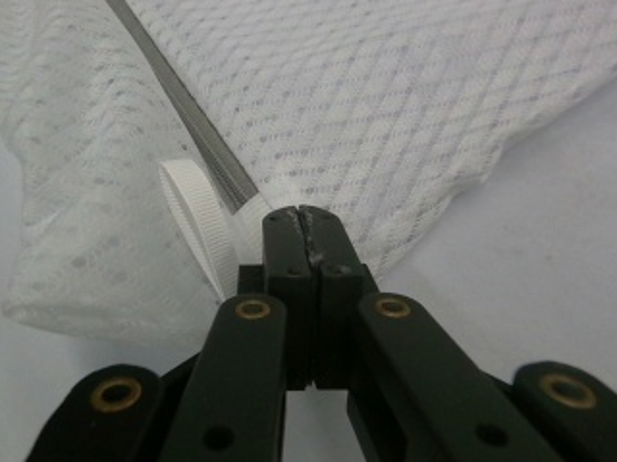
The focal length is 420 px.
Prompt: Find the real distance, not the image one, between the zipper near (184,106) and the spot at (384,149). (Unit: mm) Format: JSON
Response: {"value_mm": 65}

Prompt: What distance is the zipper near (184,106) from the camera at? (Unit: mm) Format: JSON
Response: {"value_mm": 130}

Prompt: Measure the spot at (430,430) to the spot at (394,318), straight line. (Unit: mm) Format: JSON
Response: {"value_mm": 21}

